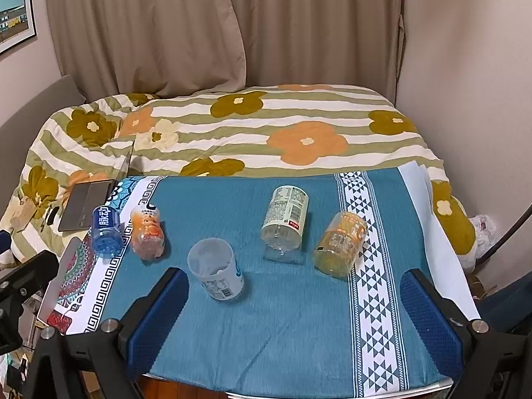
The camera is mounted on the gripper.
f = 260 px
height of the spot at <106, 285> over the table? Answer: ~0 millimeters.
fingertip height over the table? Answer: ~218 millimeters.
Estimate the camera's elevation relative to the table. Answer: ~336 millimeters.
